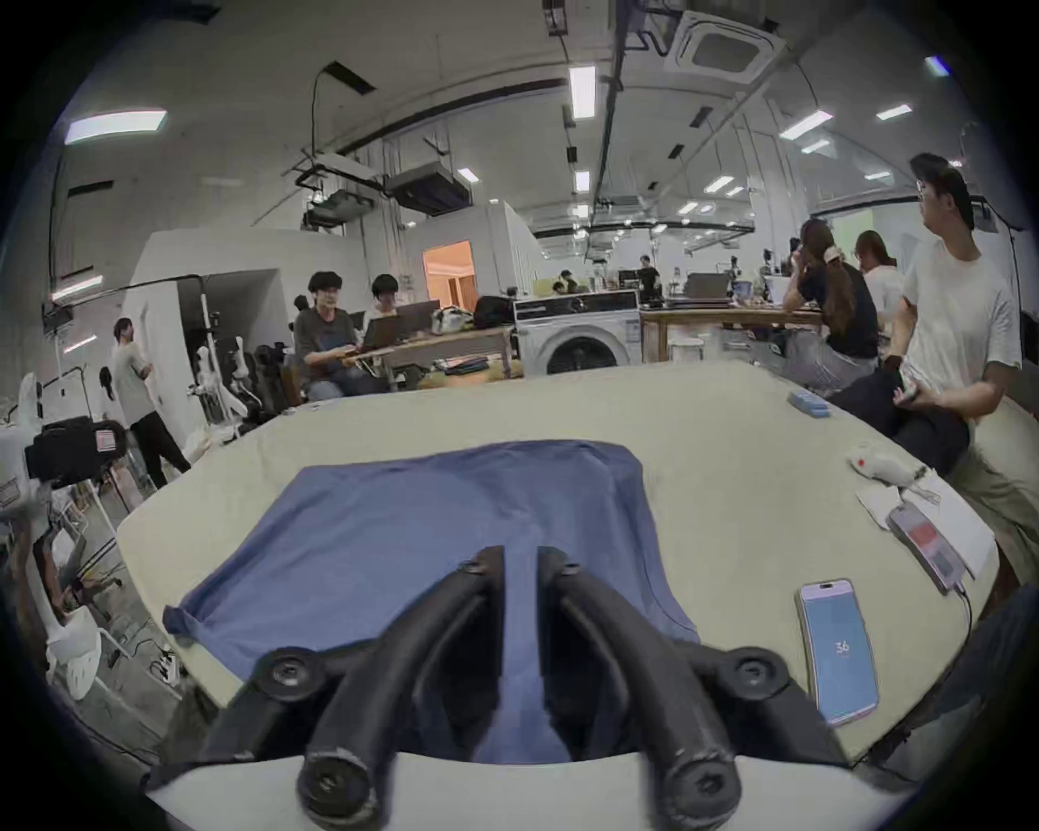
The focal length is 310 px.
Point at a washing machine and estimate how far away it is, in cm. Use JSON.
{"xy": [568, 333], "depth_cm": 138.8}
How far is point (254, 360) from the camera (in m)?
3.648
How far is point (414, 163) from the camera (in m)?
5.081
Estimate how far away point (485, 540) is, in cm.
34.0
